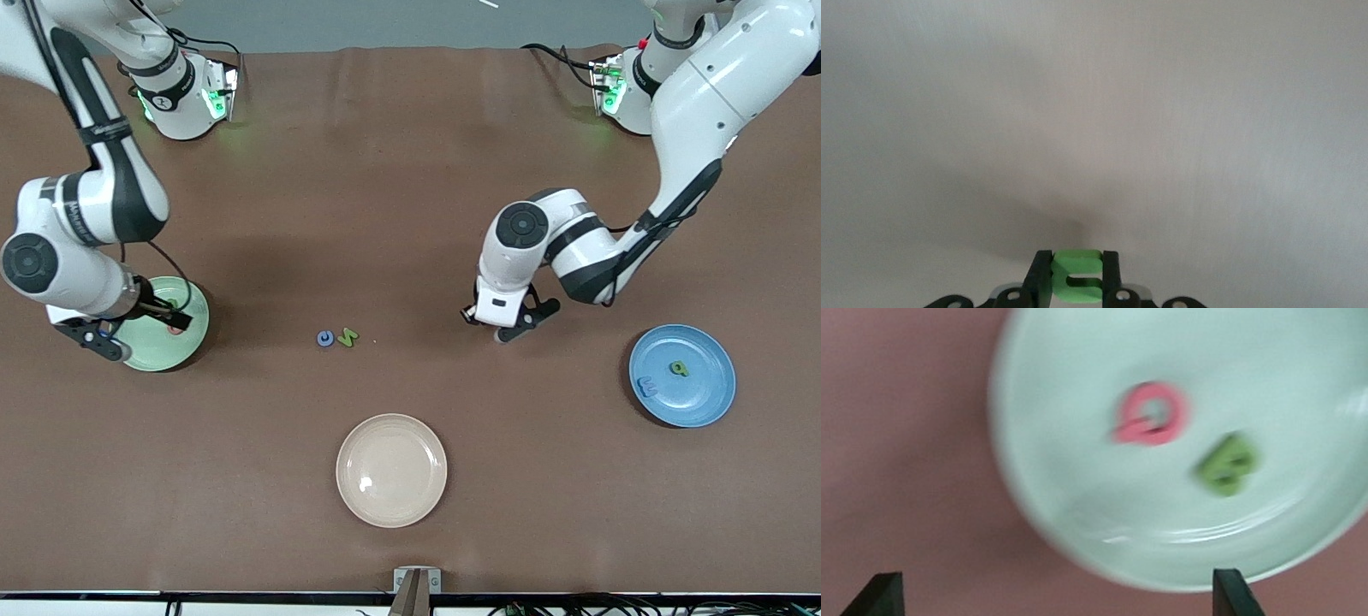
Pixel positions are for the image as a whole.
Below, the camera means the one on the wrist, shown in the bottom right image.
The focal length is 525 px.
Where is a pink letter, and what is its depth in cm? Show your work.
Position in the image: (1149, 415)
Endpoints: (1120, 410), (1186, 416)
Size in pixels = √((1186 - 1120)² + (416 - 410)²) = 66 px
Actual size ≈ 3.3 cm
Depth = focal length × actual size / size in pixels = 525 × 3.3 / 66 = 26.2 cm
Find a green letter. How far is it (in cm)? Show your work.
Position in the image: (1225, 463)
Endpoints: (1209, 488), (1247, 443)
Size in pixels = √((1247 - 1209)² + (488 - 443)²) = 59 px
Actual size ≈ 3.1 cm
Depth = focal length × actual size / size in pixels = 525 × 3.1 / 59 = 27.6 cm
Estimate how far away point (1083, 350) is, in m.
0.253
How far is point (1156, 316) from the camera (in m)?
0.252
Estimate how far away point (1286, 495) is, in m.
0.279
